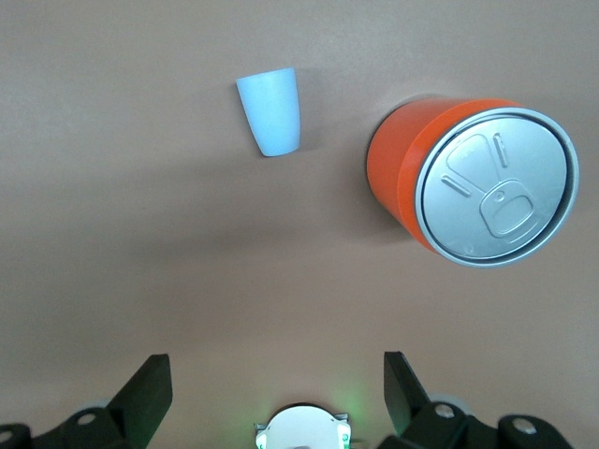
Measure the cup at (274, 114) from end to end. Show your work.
True size: about 10.5 cm
Edges: (264, 73), (284, 153)
Size in the image = sqrt((284 - 264)^2 + (153 - 73)^2) = 82 px
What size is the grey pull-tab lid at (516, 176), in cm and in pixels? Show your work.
True size: about 16.3 cm
Edges: (420, 225), (573, 149)
Size in the image = sqrt((573 - 420)^2 + (225 - 149)^2) = 171 px
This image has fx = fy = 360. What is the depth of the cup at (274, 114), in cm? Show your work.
Depth = focal length * true size / size in the image = 360 * 10.5 / 82 = 46.1 cm
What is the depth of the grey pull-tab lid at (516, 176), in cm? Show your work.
Depth = focal length * true size / size in the image = 360 * 16.3 / 171 = 34.3 cm
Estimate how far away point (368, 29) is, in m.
0.494
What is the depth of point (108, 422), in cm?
10.3
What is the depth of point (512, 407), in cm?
72.3
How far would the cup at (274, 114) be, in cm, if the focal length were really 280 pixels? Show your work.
Depth = focal length * true size / size in the image = 280 * 10.5 / 82 = 35.9 cm
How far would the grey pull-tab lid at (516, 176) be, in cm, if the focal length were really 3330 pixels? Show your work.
Depth = focal length * true size / size in the image = 3330 * 16.3 / 171 = 317.4 cm
